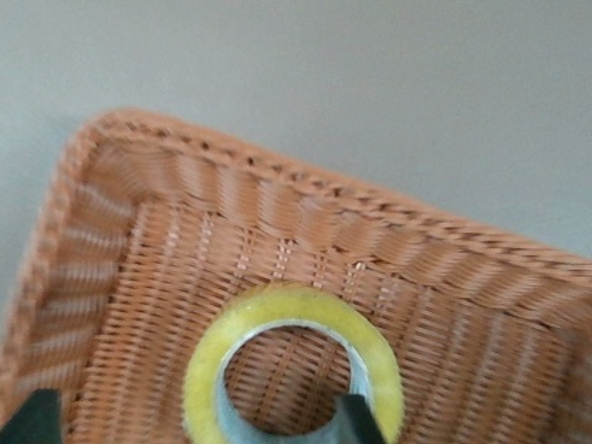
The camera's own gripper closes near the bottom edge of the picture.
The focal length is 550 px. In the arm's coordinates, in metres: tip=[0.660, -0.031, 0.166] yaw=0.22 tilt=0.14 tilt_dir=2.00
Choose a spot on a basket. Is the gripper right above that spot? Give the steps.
Basket: at (538, 353)
Where the gripper would land: (220, 355)
Error right in the image ≈ 0.189 m
Error up in the image ≈ -0.013 m
Image right, in the arm's axes = (cos(yaw), sin(yaw)) = (cos(0.22), sin(0.22)) = (0.976, 0.218)
Image up, in the arm's axes = (-sin(yaw), cos(yaw)) = (-0.218, 0.976)
Move = error right * image right + error up * image up = 0.189 * (0.976, 0.218) + (-0.013) * (-0.218, 0.976) = (0.187, 0.029) m
Goal = tip + move = (0.660, -0.031) + (0.187, 0.029) = (0.847, -0.002) m
Length of the move = sqrt(0.187^2 + 0.029^2) = 0.189 m
Lined up (within 0.02 m)? 0.189 >= 0.02, so no
